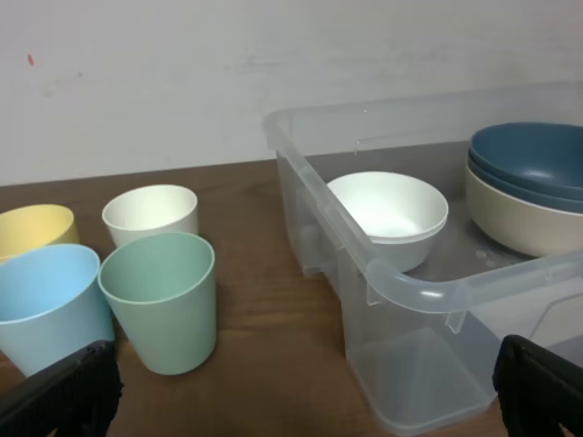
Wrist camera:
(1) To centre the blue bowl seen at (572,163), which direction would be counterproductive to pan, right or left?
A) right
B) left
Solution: B
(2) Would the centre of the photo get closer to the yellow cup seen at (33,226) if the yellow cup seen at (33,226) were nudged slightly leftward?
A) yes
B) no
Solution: B
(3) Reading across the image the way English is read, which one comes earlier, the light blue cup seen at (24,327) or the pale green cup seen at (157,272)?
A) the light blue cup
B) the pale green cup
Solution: A
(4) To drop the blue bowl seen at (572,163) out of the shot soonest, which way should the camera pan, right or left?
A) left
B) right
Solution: A
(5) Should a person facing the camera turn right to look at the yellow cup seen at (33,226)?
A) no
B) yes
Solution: B
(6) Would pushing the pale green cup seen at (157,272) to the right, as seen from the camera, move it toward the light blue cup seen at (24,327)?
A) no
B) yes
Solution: A
